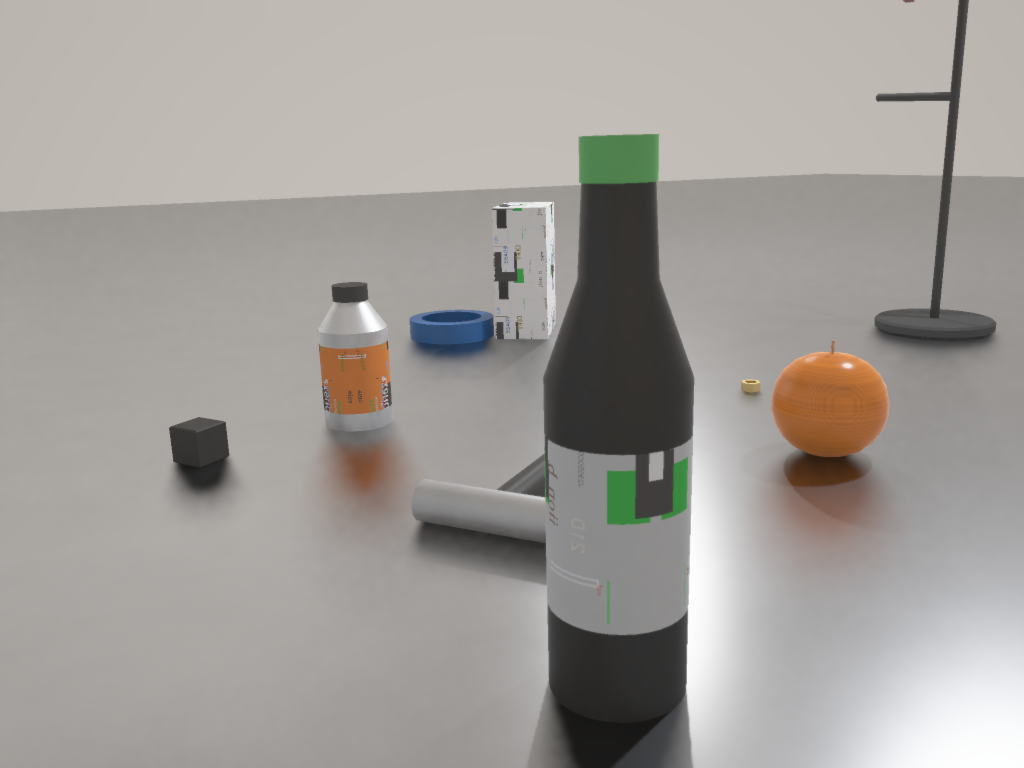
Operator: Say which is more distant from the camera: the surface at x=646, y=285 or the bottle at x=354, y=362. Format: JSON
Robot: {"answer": "bottle at x=354, y=362"}
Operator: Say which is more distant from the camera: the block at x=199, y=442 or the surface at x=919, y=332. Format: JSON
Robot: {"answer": "surface at x=919, y=332"}
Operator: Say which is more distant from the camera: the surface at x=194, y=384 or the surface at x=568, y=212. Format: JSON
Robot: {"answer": "surface at x=568, y=212"}
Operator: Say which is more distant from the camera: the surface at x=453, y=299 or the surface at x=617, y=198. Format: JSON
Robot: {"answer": "surface at x=453, y=299"}
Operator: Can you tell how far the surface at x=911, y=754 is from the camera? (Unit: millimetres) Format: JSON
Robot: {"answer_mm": 342}
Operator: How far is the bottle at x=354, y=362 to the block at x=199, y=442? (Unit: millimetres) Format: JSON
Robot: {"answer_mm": 140}
